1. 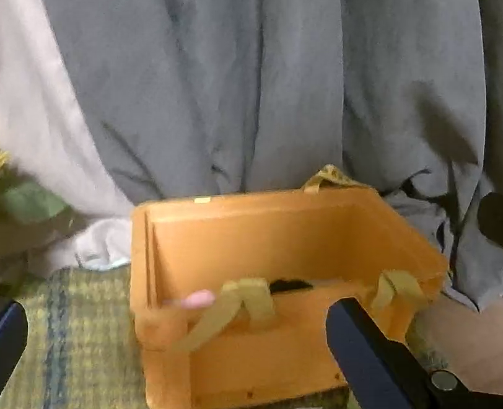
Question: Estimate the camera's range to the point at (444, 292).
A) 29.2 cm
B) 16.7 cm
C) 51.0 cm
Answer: C) 51.0 cm

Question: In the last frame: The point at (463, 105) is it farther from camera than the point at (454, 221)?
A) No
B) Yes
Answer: A) No

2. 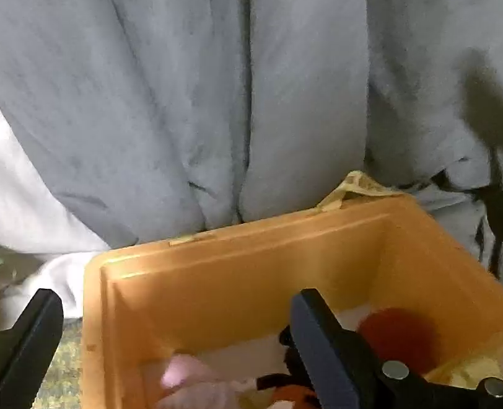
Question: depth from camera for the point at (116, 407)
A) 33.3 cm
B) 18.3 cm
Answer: B) 18.3 cm

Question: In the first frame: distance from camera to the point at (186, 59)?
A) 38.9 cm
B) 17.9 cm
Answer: A) 38.9 cm

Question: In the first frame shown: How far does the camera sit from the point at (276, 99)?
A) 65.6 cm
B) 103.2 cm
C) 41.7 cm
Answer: C) 41.7 cm

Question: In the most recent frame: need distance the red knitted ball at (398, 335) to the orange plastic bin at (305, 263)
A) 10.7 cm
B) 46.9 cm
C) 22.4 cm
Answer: A) 10.7 cm

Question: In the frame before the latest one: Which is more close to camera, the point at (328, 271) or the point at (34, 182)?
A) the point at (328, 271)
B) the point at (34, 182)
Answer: B) the point at (34, 182)

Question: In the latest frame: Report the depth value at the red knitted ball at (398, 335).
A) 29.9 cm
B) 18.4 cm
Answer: A) 29.9 cm

